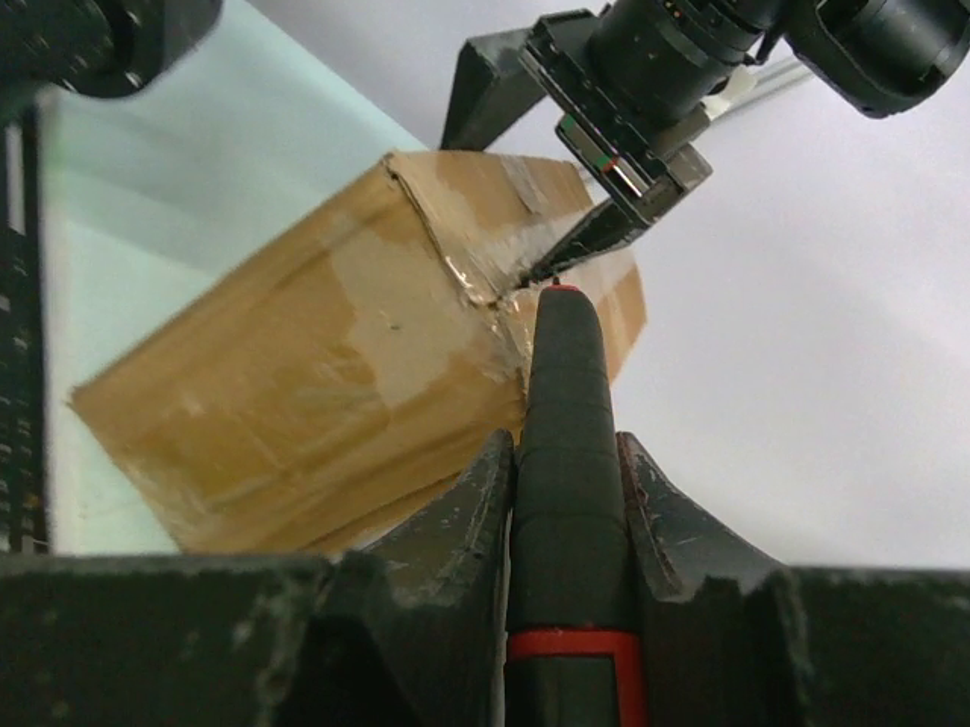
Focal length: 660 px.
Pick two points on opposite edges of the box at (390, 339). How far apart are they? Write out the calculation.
Actual size ≈ 30.5 cm
Edge pixels: (158, 517), (585, 192)
Apparent size = √((585 − 158)² + (517 − 192)²) = 537 px
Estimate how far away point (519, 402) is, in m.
0.26
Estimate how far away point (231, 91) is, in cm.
48.9
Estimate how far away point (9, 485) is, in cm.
26.5
